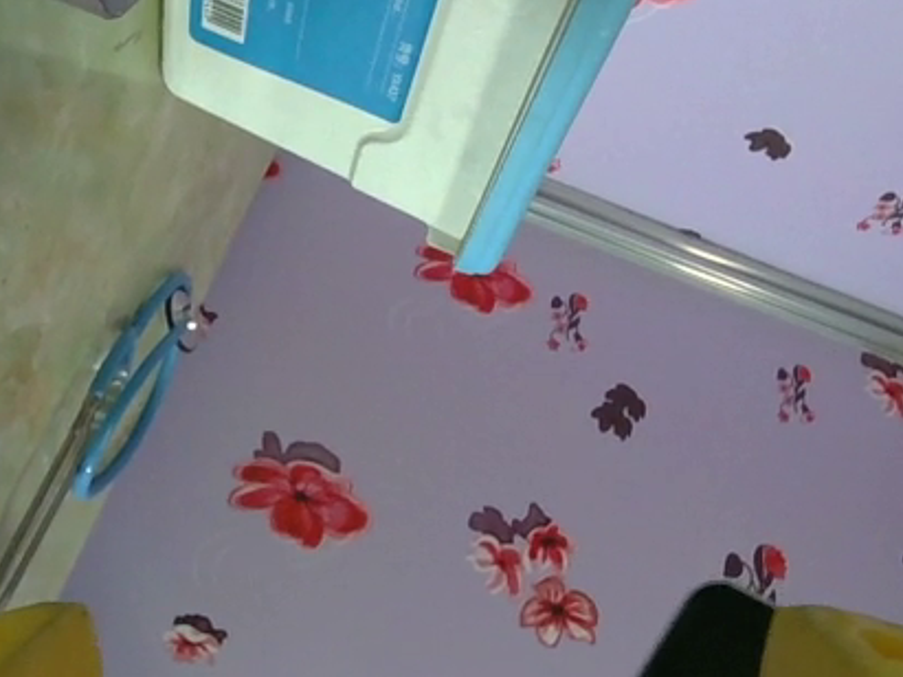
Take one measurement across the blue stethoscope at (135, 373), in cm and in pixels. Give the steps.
True size ≈ 16.3 cm
Edge pixels: (74, 491), (188, 275)
Apparent size = √((188 − 74)² + (491 − 275)²) = 244 px
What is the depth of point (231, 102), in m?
0.402
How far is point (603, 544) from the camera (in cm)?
76.7
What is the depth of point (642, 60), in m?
0.713
